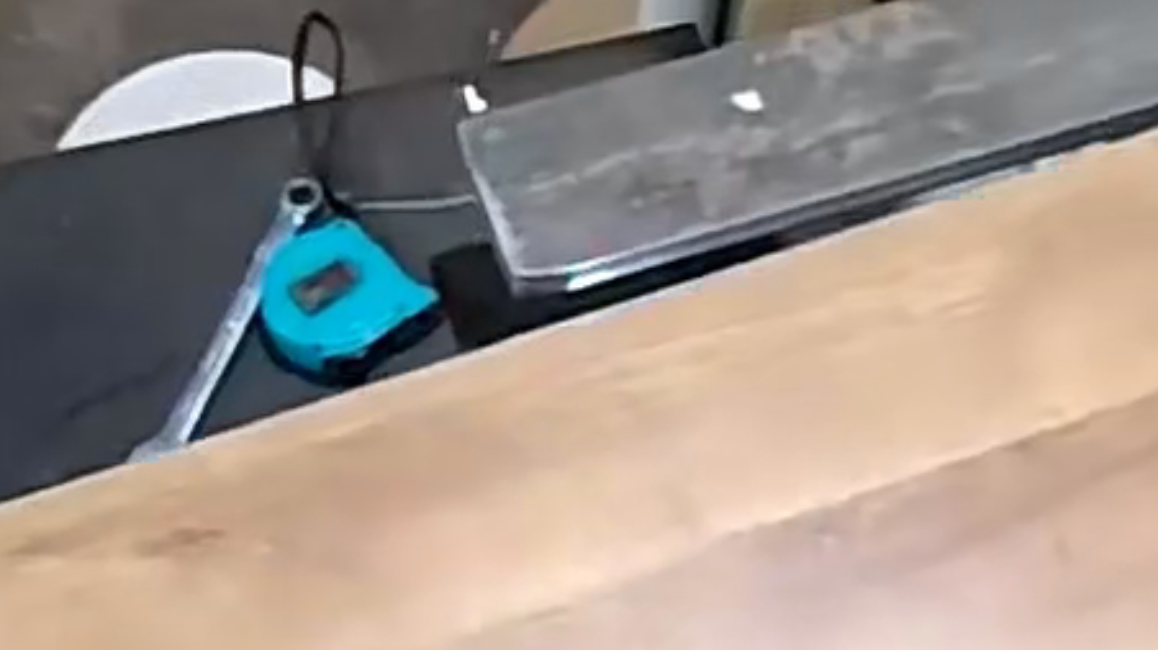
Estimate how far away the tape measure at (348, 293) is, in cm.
81.1
